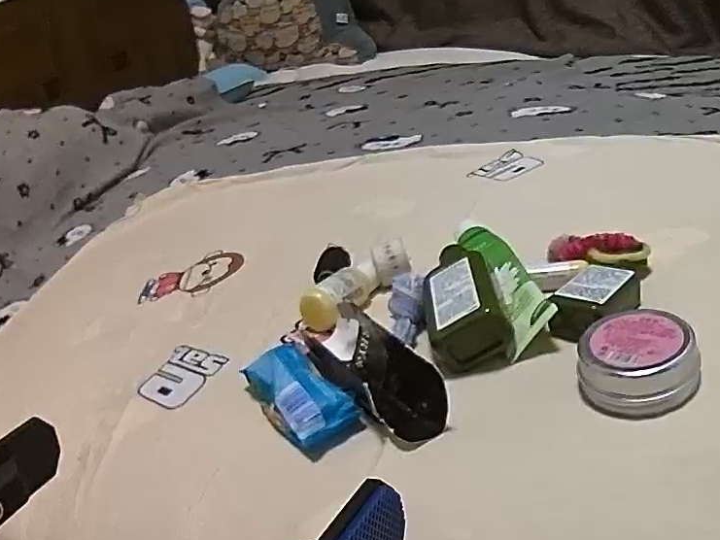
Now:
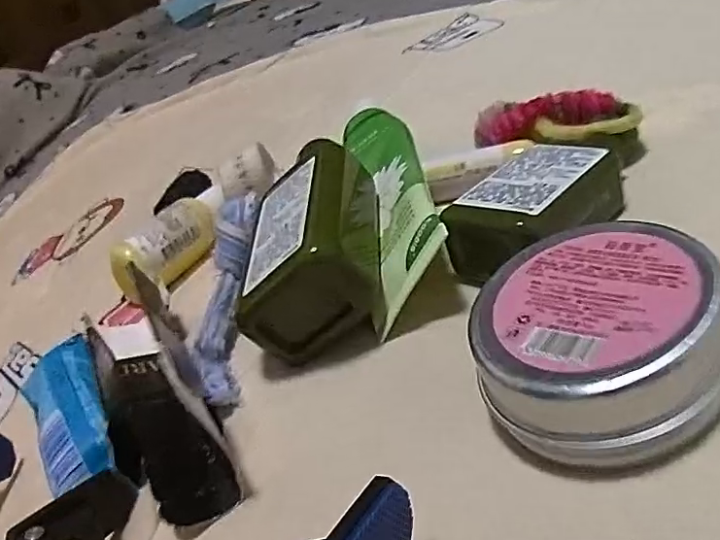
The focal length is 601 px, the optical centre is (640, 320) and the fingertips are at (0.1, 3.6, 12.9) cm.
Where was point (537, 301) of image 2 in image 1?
[609, 341]
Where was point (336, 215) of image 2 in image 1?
[493, 293]
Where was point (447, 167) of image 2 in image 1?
[538, 272]
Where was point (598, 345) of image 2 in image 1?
[640, 358]
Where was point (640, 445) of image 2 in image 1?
[656, 402]
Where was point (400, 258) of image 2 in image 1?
[526, 320]
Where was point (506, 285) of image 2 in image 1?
[594, 334]
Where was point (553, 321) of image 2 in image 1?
[618, 349]
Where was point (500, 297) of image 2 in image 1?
[592, 339]
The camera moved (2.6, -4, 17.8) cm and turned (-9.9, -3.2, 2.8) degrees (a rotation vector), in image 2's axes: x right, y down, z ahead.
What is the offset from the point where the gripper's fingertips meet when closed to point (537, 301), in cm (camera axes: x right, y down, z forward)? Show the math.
Same point in image 1: (609, 341)
Lens distortion: small
Without the rotation = (609, 341) rotated by (9.9, 3.2, -2.8) degrees = (641, 237)
Disparity in x = 641 - 537 = 104 px
Pixels from centre = 641 - 640 = 1 px
Depth = (focal length * move right - pixels from centre * move ahead) / disparity = (601 * 2.6 - 1 * 17.8) / 104 = (1562.6 - 17.8) / 104 = 1544.8 / 104 = 14.9 cm
Right of the camera = (x - centre x) * depth / focal length = (537 - 640) * 14.9 / 601 = -2.6 cm
Down from the camera = (y - centre y) * depth / focal length = (301 - 320) * 14.9 / 601 = -0.5 cm
From the fingertips = (right, down, depth) - fingertips = (-2.6, -0.5, 14.9) - (0.1, 3.6, 12.9) = (-2.7, -4.1, 2.0) cm
If I closed now, would that point be between the fingertips? no
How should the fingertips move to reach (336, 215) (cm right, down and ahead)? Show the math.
Same point in image 1: (493, 293)
Lens distortion: too large to triangulate
Depth: about 17.3 cm
Right of the camera: about -9.7 cm
Down from the camera: about -3.4 cm
From the fingertips = (right, down, depth) - fingertips = (-9.7, -3.4, 17.3) - (0.1, 3.6, 12.9) = (-9.8, -7.0, 4.4) cm
If I closed now, would that point be between the fingertips? no
